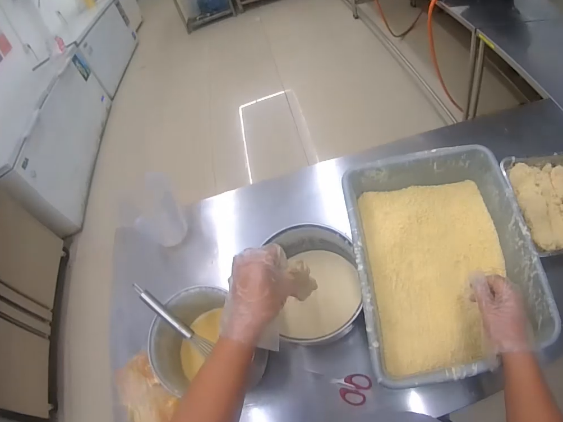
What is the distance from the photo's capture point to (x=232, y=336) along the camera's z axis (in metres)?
0.45

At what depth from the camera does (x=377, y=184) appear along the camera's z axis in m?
0.74

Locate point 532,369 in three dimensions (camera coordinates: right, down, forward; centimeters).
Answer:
(35.7, 24.1, 36.3)

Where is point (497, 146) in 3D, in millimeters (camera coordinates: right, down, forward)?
(607, -176, 822)

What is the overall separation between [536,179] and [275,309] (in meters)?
0.73

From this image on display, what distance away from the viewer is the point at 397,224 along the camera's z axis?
2.349 ft

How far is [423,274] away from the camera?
662 millimetres

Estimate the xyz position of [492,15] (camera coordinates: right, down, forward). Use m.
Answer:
(1.163, -1.098, 1.434)

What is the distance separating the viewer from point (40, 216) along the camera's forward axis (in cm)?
215.3

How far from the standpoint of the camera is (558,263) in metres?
0.59

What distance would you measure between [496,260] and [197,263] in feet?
2.60

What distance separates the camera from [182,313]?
69.5cm

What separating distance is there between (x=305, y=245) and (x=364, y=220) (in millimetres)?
141

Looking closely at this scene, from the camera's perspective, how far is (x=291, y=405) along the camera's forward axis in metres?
0.64

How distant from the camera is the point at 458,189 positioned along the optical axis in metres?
0.72
